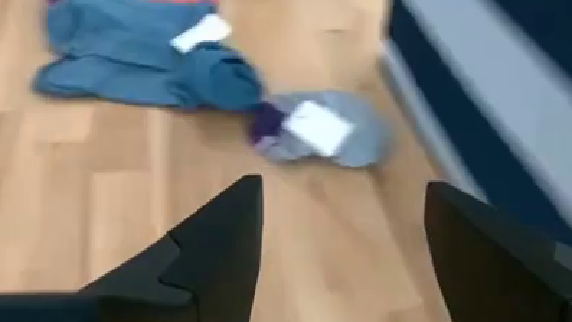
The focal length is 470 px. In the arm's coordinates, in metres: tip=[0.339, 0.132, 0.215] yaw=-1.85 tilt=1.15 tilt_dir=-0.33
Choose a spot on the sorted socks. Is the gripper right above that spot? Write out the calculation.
Sorted socks: pixel (150, 51)
Where the gripper would land: below the image
Gap right in the image ≈ -0.135 m
Gap up in the image ≈ 0.292 m
Image right, in the arm's axes = (cos(yaw), sin(yaw)) = (cos(-1.85), sin(-1.85)) = (-0.276, -0.961)
Image up, in the arm's axes = (-sin(yaw), cos(yaw)) = (0.961, -0.276)
Move = gap right × image right + gap up × image up = -0.135 × (-0.276, -0.961) + 0.292 × (0.961, -0.276) = (0.318, 0.049) m
Goal = tip + move = (0.339, 0.132) + (0.318, 0.049) = (0.657, 0.181) m
Length of the move = √(0.318² + 0.049²) = 0.322 m
Lined up (within 0.02 m)? 0.322 ≥ 0.02, so no
